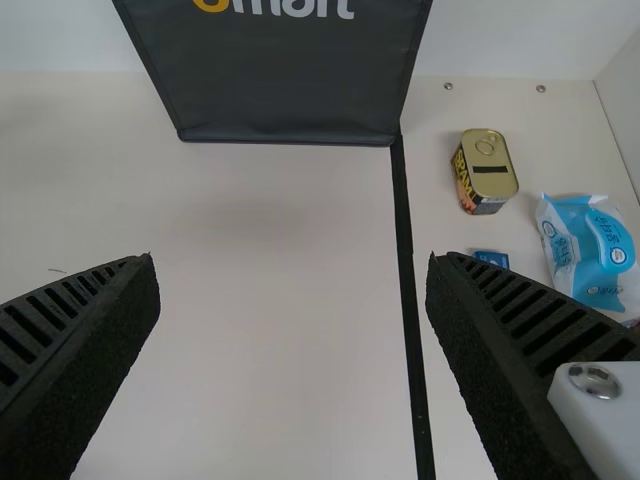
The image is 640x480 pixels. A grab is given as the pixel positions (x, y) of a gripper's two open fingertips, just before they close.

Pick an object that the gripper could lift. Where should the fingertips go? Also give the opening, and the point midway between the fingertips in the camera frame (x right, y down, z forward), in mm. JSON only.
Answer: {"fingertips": [[450, 187], [511, 209]], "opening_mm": 78, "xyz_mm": [199, -51, 488]}

